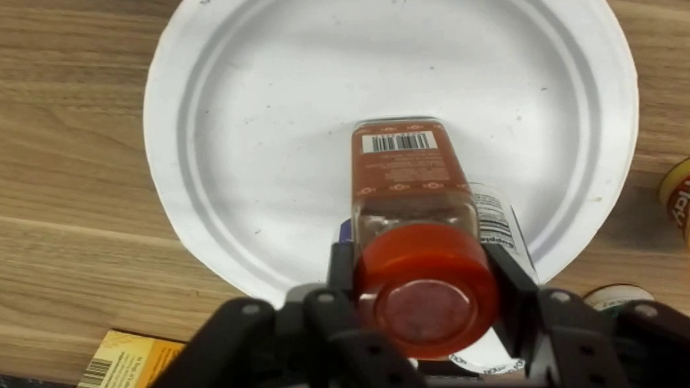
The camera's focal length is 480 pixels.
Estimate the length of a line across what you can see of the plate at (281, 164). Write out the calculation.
Real span ≈ 21.5 cm
Edges: (144, 135), (637, 135)
Apparent span = 637 − 144 = 493 px
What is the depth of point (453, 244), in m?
0.14
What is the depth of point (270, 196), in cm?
25.8
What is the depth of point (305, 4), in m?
0.19
